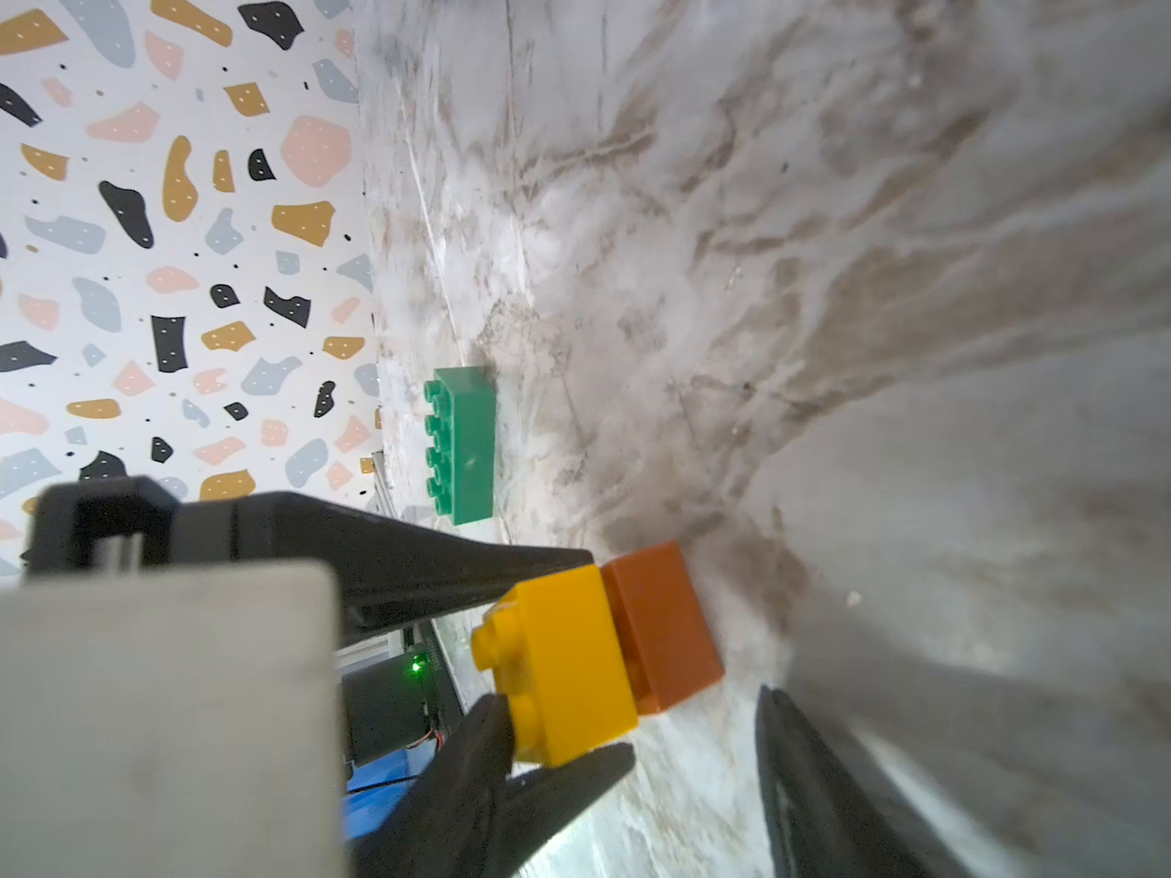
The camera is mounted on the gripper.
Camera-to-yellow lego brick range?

9.9 cm

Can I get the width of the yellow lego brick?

2.7 cm

